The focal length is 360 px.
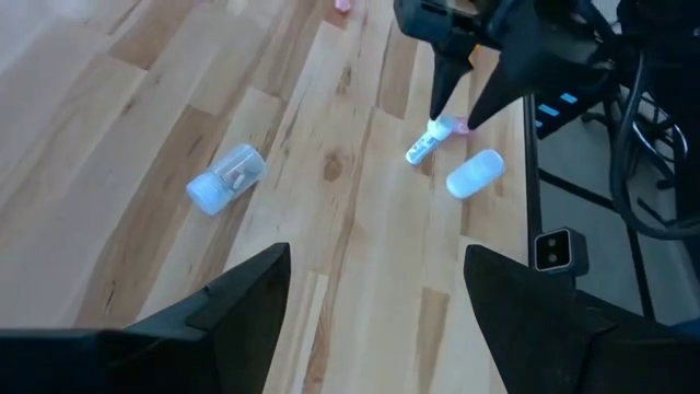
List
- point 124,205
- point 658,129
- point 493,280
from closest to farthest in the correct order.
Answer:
point 493,280 → point 124,205 → point 658,129

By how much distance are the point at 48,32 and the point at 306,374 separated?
0.38 metres

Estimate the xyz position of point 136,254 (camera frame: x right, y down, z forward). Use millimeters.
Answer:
(-167, 42, 272)

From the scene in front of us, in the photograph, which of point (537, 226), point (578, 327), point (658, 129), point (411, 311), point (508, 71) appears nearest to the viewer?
point (578, 327)

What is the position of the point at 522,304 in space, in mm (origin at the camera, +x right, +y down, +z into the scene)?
(38, 23, 78)

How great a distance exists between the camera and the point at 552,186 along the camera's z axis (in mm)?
1802

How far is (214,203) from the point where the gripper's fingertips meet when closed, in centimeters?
21.6

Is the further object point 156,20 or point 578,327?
point 156,20

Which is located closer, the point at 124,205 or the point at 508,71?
the point at 508,71

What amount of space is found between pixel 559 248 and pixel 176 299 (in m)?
0.37

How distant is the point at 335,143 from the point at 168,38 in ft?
0.65

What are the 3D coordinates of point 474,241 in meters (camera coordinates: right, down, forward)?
(0.136, 0.046, 0.394)

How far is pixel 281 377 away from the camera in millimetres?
276

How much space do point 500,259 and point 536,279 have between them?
0.01 m

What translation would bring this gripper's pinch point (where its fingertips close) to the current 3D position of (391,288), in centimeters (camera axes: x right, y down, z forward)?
(2.7, 6.5, 22.8)

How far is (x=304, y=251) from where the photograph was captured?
32.1 centimetres

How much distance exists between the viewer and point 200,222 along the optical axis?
0.30m

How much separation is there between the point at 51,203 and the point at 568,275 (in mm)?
470

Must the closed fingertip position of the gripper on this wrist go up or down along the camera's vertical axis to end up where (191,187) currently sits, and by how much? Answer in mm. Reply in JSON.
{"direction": "up", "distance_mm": 29}

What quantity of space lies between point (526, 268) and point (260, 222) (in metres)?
0.26

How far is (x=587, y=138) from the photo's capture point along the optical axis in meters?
2.08

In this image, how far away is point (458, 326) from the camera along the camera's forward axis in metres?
0.35

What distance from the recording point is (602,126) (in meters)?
2.20

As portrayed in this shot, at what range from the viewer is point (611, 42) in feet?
0.79

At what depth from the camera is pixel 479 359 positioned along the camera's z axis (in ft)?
1.12

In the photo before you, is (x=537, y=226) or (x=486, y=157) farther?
(x=537, y=226)

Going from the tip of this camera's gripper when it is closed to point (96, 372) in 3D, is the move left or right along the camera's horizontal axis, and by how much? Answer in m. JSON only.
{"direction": "left", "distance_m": 0.035}
